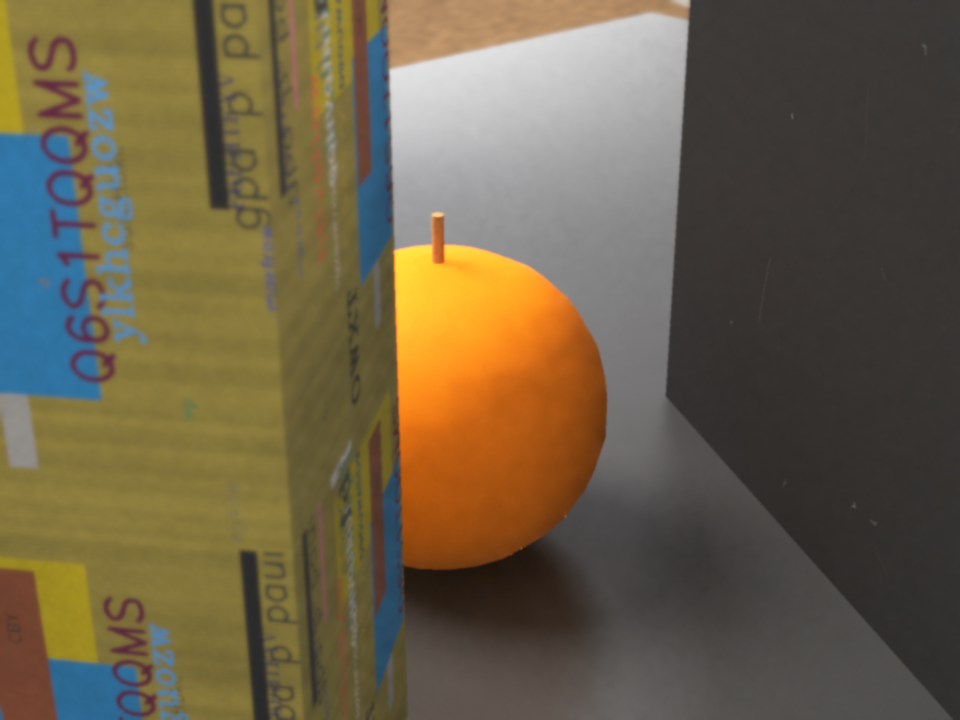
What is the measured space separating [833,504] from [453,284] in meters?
0.092

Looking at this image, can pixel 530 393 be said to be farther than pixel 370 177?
Yes

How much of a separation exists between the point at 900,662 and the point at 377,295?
14.2 centimetres

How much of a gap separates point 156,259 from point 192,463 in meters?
0.025

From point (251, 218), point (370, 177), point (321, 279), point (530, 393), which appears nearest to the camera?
point (251, 218)

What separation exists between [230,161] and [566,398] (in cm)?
14.5

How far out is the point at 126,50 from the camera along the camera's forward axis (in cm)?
14.3

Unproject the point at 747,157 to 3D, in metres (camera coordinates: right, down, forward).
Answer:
(0.059, -0.045, 0.320)

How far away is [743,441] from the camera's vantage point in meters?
0.340

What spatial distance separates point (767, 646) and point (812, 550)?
0.034 m

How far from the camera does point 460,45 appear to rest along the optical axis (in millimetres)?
4437

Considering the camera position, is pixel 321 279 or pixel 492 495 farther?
pixel 492 495

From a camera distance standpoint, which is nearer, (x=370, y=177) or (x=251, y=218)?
(x=251, y=218)

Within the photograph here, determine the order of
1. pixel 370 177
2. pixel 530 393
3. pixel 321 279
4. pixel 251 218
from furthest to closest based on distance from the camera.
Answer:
pixel 530 393 → pixel 370 177 → pixel 321 279 → pixel 251 218

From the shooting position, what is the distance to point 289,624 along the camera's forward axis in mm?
171

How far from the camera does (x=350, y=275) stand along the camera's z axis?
0.607ft

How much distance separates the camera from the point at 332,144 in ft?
0.563

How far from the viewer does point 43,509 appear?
6.66 inches

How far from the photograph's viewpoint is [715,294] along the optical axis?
0.345 metres

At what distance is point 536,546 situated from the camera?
0.318 meters

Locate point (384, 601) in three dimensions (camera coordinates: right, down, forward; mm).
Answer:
(-15, 37, 221)

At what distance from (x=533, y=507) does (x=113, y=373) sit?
138 mm

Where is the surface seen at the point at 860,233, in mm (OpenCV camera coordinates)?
(73, -24, 277)
